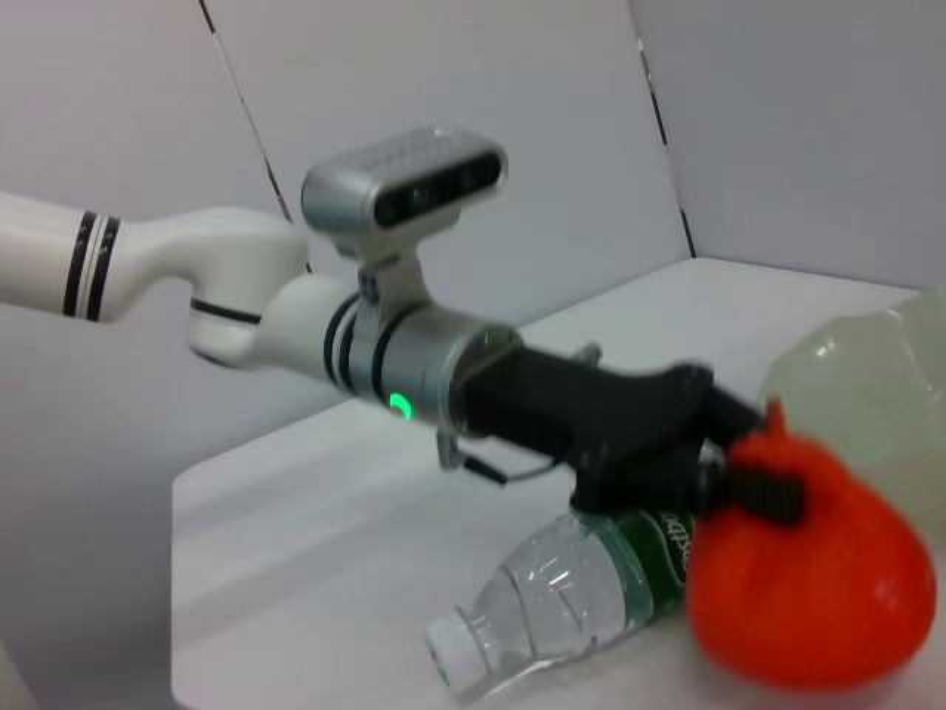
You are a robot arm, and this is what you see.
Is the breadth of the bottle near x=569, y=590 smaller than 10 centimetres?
yes

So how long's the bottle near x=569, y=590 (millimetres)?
114 millimetres

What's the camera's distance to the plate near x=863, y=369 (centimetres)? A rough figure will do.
53 centimetres

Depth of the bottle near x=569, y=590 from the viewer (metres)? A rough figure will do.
0.40 metres

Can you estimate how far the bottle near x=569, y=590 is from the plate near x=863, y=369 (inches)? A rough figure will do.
10 inches

